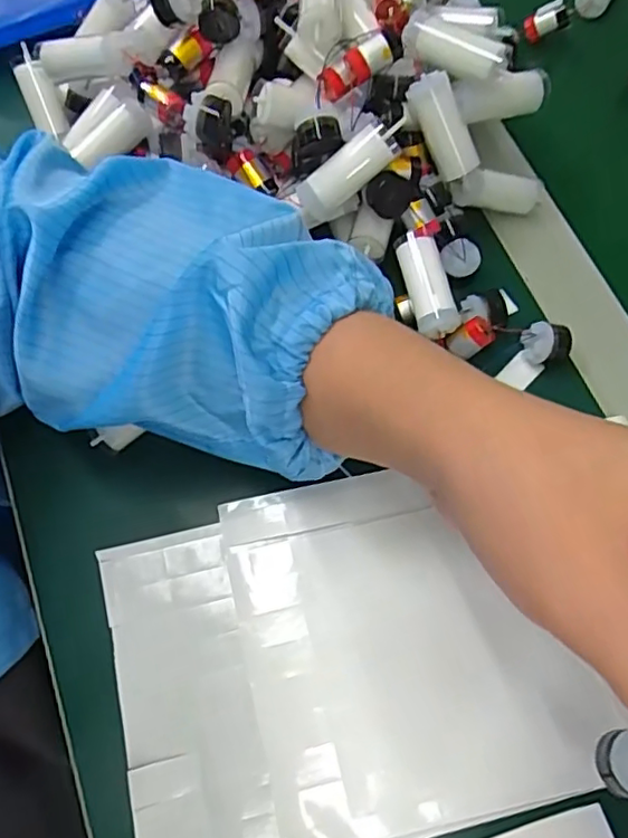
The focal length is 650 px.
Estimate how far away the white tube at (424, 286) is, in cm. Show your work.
Opposite edges: (408, 232), (442, 337)
True span ≈ 5.5 cm
Span in the image = √((442 - 408)² + (337 - 232)²) = 110 px
Distance from the camera = focal length × true span / span in the image = 650 × 5.5 / 110 = 32.5 cm
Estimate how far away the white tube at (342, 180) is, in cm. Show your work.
Opposite edges: (299, 212), (404, 118)
True span ≈ 6.9 cm
Span in the image = √((404 - 299)² + (212 - 118)²) = 141 px
Distance from the camera = focal length × true span / span in the image = 650 × 6.9 / 141 = 31.8 cm
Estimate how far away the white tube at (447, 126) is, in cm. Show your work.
Opposite edges: (422, 75), (461, 178)
True span ≈ 5.7 cm
Span in the image = √((461 - 422)² + (178 - 75)²) = 110 px
Distance from the camera = focal length × true span / span in the image = 650 × 5.7 / 110 = 33.7 cm
